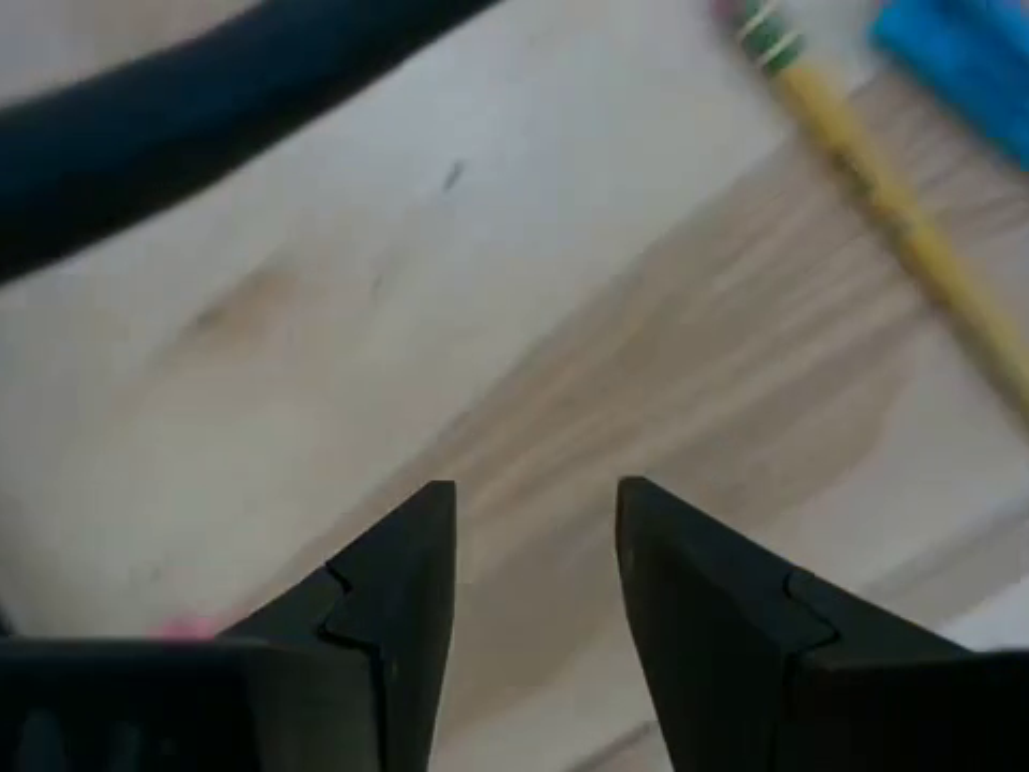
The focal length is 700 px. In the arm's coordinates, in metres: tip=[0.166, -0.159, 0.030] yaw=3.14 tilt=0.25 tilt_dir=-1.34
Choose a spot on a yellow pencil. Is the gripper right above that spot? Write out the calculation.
Yellow pencil: pixel (944, 281)
Where the gripper would land: (534, 457)
Offset right in the picture: about 0.084 m
Offset up in the picture: about 0.038 m
Picture right, in the arm's axes = (cos(yaw), sin(yaw)) = (cos(3.14), sin(3.14)) = (-1.000, 0.002)
Picture up, in the arm's axes = (-sin(yaw), cos(yaw)) = (-0.002, -1.000)
Move = offset right * picture right + offset up * picture up = 0.084 * (-1.000, 0.002) + 0.038 * (-0.002, -1.000) = (-0.084, -0.038) m
Target = tip + move = (0.166, -0.159) + (-0.084, -0.038) = (0.082, -0.197) m
Distance to move = sqrt((-0.084)^2 + (-0.038)^2) = 0.092 m
Lined up (within 0.02 m)? 0.092 >= 0.02, so no
